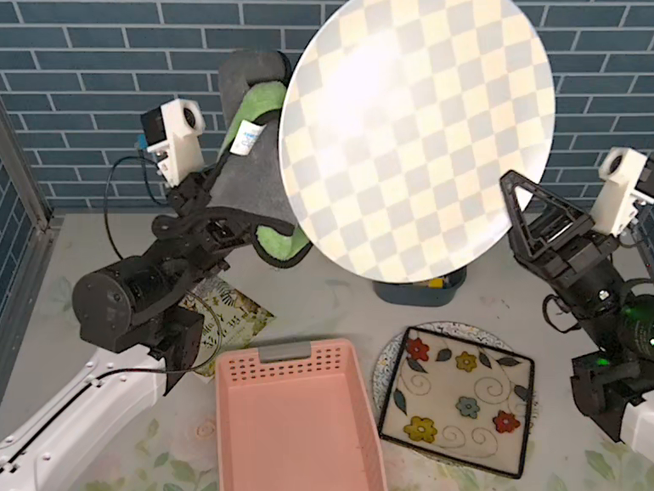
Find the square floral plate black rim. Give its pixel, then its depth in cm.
(469, 403), 95.7 cm
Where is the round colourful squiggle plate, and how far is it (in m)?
(384, 369), 1.001 m
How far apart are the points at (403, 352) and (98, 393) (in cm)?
58.2
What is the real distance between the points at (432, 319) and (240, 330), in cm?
32.6
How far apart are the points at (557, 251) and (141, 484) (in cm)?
65.4
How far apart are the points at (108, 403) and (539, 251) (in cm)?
39.5
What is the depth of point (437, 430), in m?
0.925
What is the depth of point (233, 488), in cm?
88.1
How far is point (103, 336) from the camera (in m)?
0.510
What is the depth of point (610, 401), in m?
0.581
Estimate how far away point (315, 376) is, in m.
0.984
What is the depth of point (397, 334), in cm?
103.8
